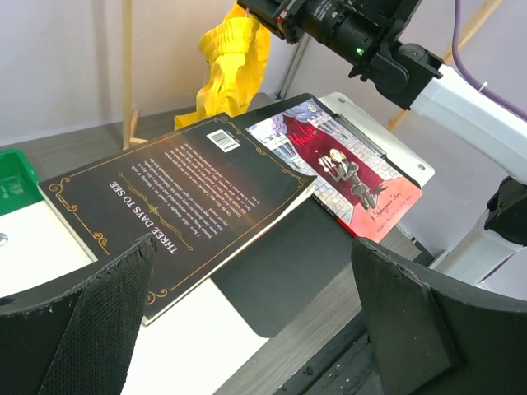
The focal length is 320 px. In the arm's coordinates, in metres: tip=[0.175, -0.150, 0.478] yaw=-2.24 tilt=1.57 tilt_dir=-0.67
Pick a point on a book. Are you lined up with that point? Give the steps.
Book: pixel (203, 187)
Going straight down, the gripper lands at: (212, 324)
Error right in the picture ~ -0.022 m
Error up in the picture ~ 0.118 m
Picture right, in the arm's axes = (cos(yaw), sin(yaw)) = (cos(-2.24), sin(-2.24)) = (-0.620, -0.784)
Picture up, in the arm's axes = (-sin(yaw), cos(yaw)) = (0.784, -0.620)
Move = error right * picture right + error up * picture up = -0.022 * (-0.620, -0.784) + 0.118 * (0.784, -0.620) = (0.106, -0.056) m
Goal = tip + move = (0.175, -0.150) + (0.106, -0.056) = (0.281, -0.206) m
Distance to move = sqrt(0.106**2 + (-0.056)**2) = 0.120 m
Lined up (within 0.02 m)? 0.120 >= 0.02, so no
